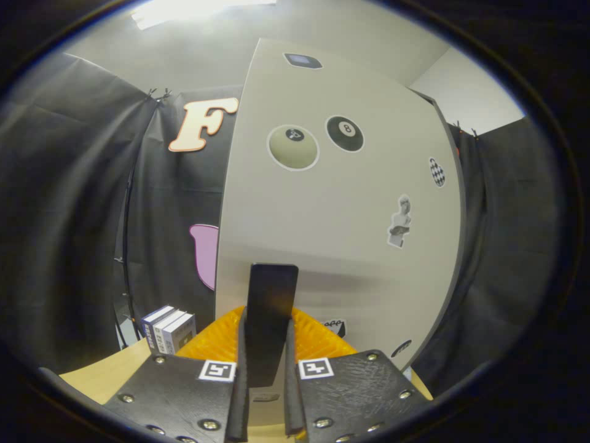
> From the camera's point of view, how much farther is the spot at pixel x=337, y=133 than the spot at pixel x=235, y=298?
approx. 33 millimeters
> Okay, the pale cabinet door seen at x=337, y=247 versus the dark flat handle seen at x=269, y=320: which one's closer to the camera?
the dark flat handle
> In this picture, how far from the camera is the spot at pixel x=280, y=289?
approx. 120 millimeters
